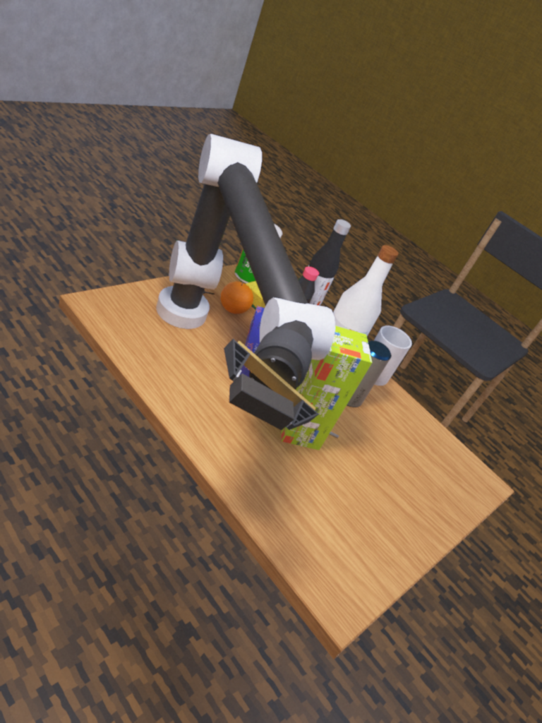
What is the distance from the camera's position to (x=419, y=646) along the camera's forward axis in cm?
174.3

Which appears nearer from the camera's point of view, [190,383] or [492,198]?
[190,383]

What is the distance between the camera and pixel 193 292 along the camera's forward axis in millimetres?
1100

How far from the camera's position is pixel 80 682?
1.373 metres

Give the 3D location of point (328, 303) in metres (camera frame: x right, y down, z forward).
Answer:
(0.300, -0.303, 3.033)

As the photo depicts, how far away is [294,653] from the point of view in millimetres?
1599

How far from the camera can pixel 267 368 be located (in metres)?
0.695

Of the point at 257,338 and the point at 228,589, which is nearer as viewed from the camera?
the point at 257,338

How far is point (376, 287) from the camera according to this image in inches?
40.00

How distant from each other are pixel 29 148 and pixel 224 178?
272.3cm

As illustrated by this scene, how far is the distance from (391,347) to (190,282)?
409mm

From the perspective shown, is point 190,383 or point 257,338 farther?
point 257,338

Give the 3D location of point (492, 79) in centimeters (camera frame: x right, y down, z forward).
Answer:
(128.9, -164.3, 339.4)

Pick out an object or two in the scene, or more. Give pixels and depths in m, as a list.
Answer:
- block (261, 402): 0.642 m

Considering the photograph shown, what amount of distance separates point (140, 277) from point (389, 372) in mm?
1720

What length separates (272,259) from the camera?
33.08 inches

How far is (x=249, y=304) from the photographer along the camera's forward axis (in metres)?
1.202

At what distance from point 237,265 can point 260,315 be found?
7.63 inches
